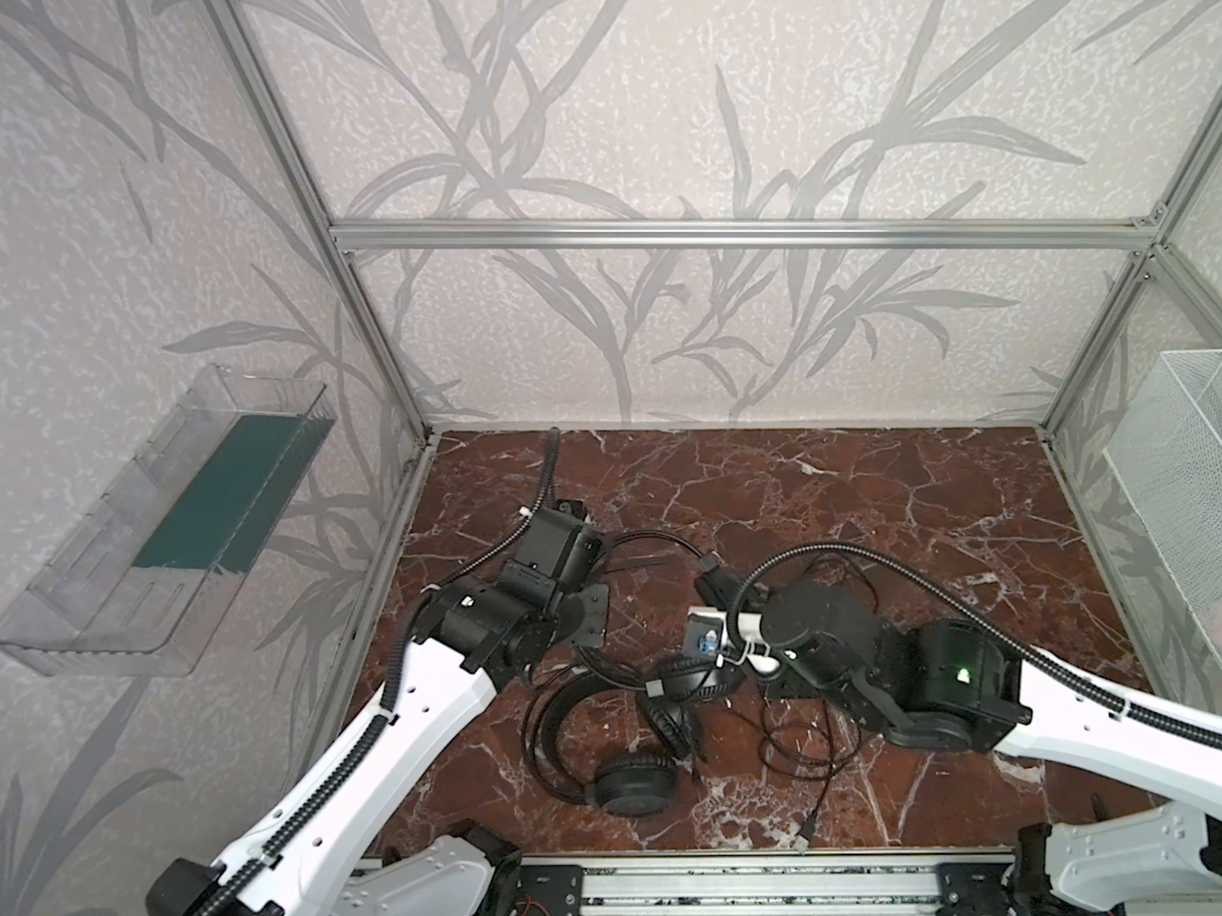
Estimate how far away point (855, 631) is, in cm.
44.9
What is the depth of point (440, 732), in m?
0.47
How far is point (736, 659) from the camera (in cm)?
53.4
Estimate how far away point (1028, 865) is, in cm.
66.4
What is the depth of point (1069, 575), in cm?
103.7
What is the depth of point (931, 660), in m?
0.45
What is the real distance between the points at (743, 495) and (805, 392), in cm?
24.4
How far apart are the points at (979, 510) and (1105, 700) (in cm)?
73.5
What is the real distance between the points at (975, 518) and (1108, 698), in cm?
71.8
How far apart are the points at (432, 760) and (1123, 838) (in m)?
0.57
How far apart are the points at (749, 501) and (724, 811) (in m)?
0.49
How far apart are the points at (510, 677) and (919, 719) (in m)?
0.30
